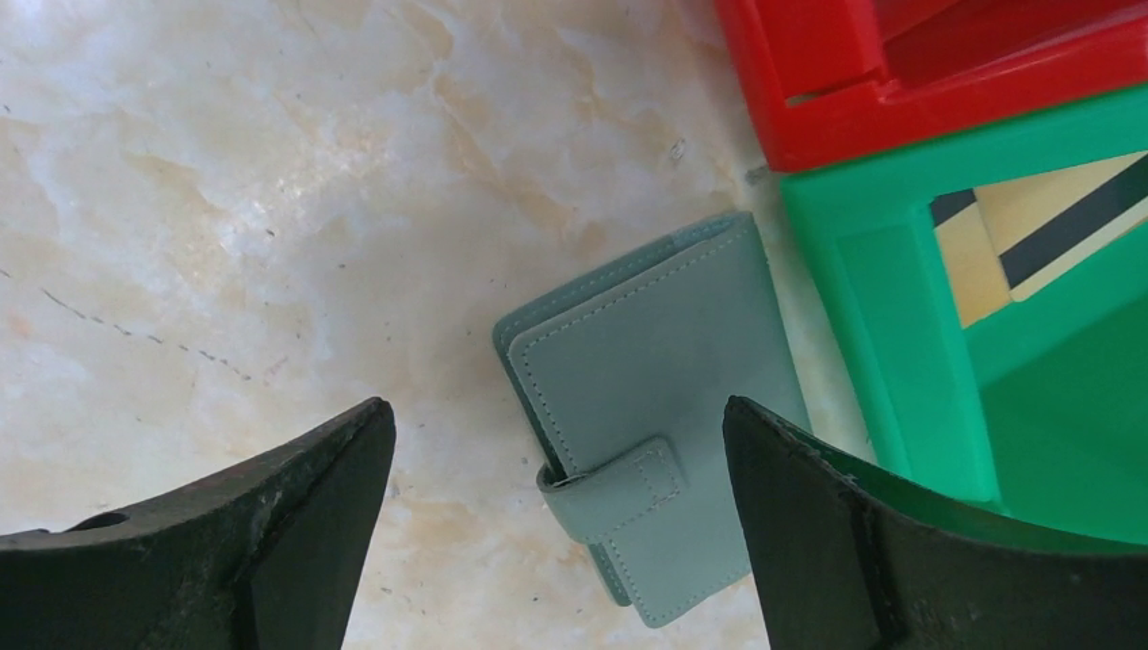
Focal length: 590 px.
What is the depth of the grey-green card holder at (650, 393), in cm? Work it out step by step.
True span ≈ 7.6 cm
Edge pixels: (541, 467), (798, 387)
Apparent span = √((798 − 541)² + (467 − 387)²) = 269 px
Depth = focal length × true span / apparent span = 590 × 7.6 / 269 = 16.7 cm
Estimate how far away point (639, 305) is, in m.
0.146
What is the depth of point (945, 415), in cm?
15.1
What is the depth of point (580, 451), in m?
0.151
